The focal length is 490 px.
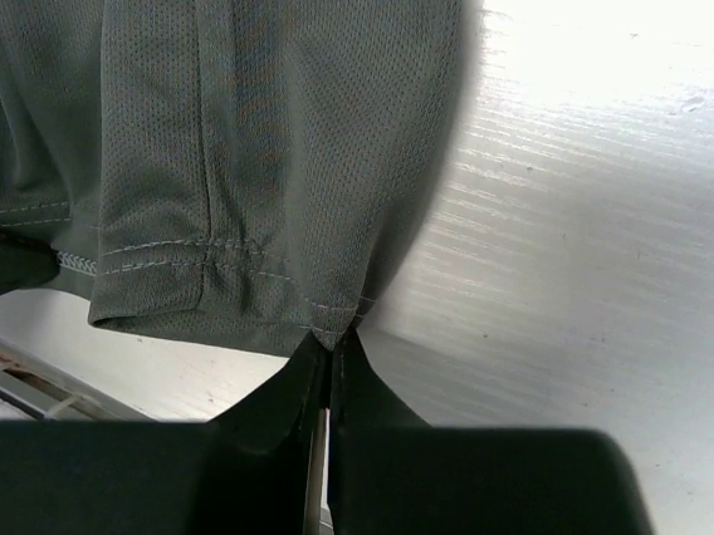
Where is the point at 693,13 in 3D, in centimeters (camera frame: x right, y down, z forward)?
(6.7, -5.0, 9.9)

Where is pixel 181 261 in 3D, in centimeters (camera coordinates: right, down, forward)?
(-5.4, -0.2, 15.3)

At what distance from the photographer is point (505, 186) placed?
12.2cm

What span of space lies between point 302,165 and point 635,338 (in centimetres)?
9.4

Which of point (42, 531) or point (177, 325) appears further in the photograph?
point (177, 325)

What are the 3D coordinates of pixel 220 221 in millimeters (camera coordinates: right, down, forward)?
(-41, -14, 149)

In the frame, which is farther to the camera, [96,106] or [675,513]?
[96,106]

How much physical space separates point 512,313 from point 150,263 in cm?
10.9

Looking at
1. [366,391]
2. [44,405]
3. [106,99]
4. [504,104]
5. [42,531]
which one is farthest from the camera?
[44,405]

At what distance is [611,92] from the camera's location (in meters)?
0.108

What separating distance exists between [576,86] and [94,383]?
0.712 ft

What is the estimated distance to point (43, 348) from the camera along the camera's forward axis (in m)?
0.226

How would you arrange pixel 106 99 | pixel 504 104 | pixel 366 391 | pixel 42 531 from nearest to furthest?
pixel 42 531
pixel 366 391
pixel 504 104
pixel 106 99

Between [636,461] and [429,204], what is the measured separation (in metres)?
0.086

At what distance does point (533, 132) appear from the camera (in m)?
0.116

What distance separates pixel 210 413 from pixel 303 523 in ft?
0.453

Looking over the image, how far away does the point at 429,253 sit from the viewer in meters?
0.135

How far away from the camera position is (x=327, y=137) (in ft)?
0.411

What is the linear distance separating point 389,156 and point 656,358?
0.267 ft

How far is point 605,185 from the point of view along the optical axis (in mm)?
113

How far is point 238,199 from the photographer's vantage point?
0.148 metres

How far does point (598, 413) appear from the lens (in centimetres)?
12.6
